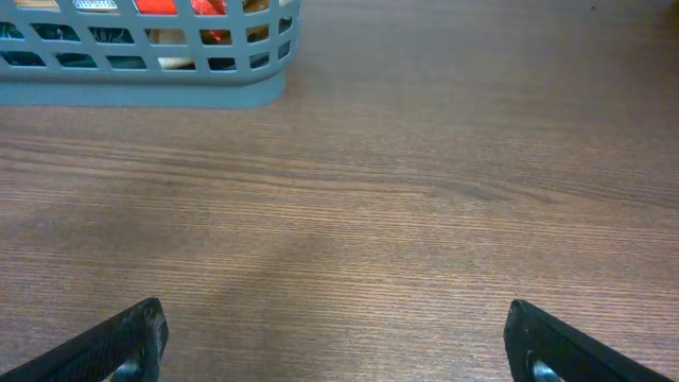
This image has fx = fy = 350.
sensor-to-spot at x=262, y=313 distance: 20.4 cm
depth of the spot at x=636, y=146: 31.9 cm
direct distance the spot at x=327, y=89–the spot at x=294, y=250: 17.9 cm
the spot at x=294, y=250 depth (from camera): 23.1 cm
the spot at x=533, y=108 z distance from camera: 34.5 cm
